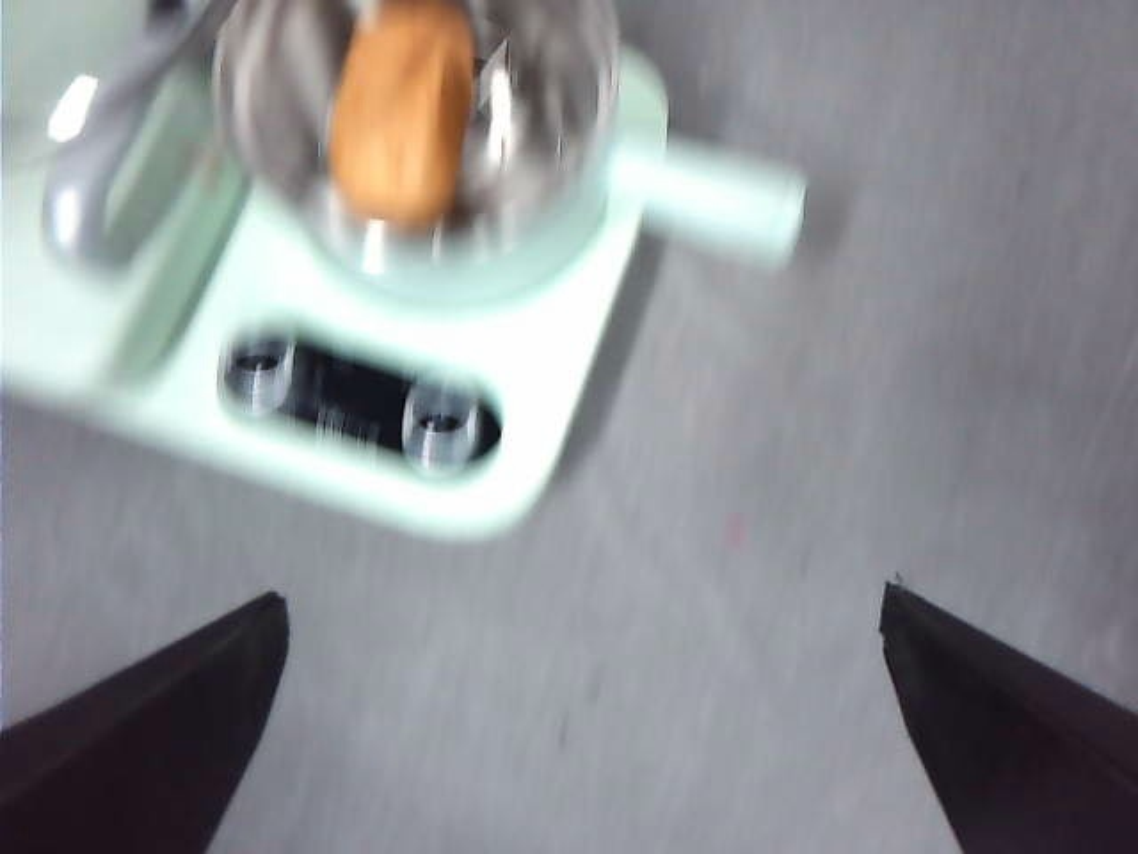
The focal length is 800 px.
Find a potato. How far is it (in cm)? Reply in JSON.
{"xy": [400, 111], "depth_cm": 30.9}
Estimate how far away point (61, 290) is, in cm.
34.6
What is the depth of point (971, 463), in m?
0.42
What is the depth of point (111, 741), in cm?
8.4
